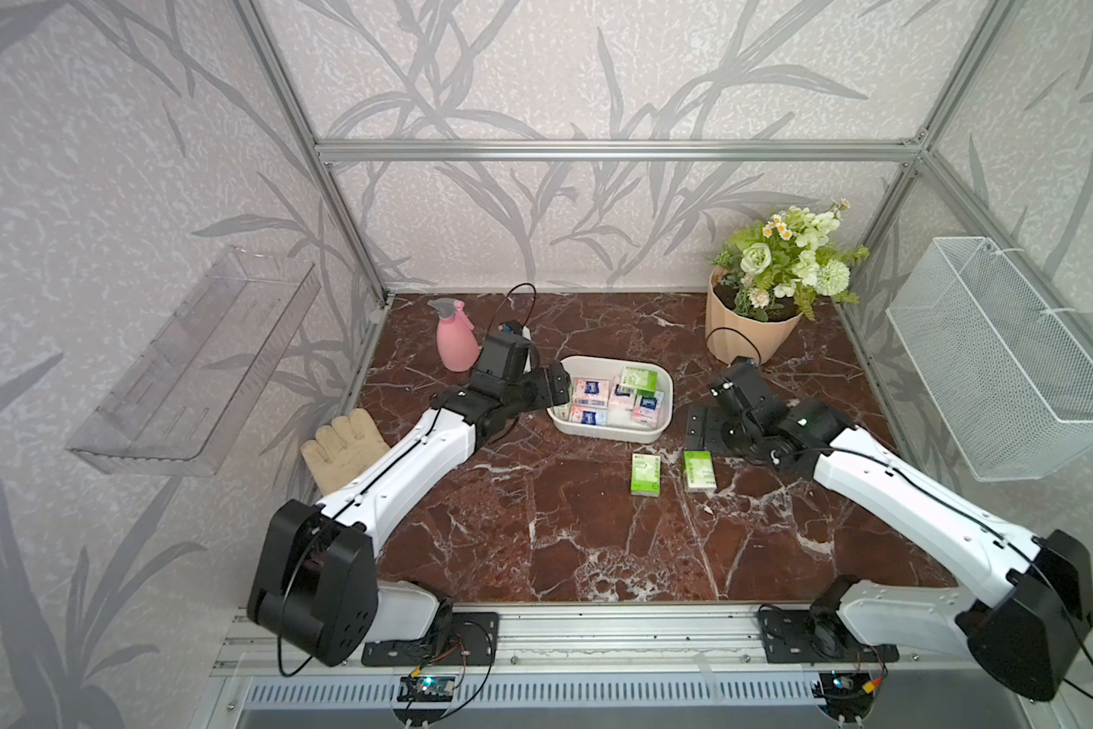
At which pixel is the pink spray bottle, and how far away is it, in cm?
(458, 349), 104.7 cm
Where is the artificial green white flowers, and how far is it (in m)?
(769, 261), 0.897 m
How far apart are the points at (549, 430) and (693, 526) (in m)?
0.327
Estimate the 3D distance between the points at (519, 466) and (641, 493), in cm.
23.8
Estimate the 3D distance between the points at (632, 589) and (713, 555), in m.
0.151
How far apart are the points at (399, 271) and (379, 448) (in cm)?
47.0
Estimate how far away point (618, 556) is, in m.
0.830
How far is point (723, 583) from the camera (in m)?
0.802
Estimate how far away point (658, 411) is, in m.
0.989
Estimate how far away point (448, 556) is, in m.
0.833
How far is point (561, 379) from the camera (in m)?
0.777
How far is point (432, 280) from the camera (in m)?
1.243
